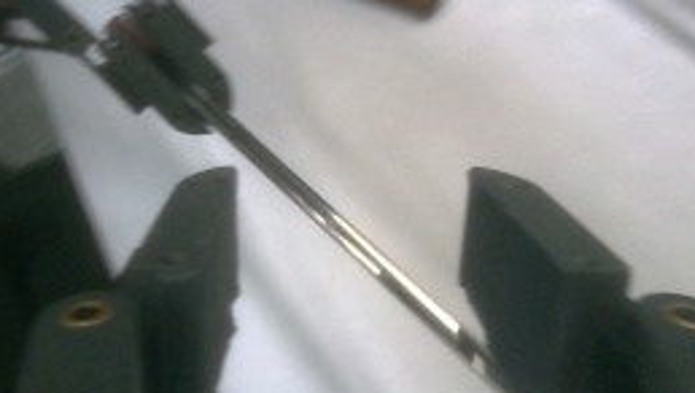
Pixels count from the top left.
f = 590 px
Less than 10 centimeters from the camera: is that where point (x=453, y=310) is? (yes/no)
No.

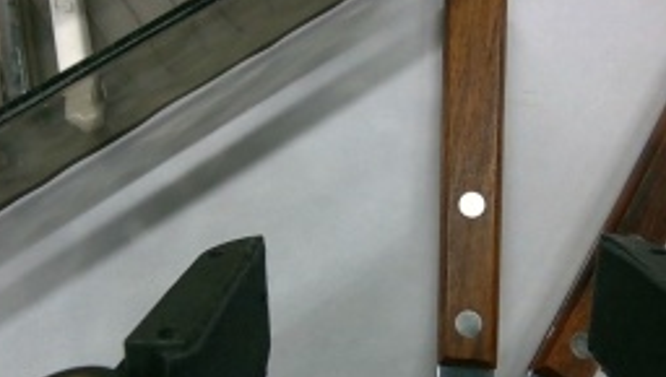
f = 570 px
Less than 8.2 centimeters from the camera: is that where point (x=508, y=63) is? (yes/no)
No.

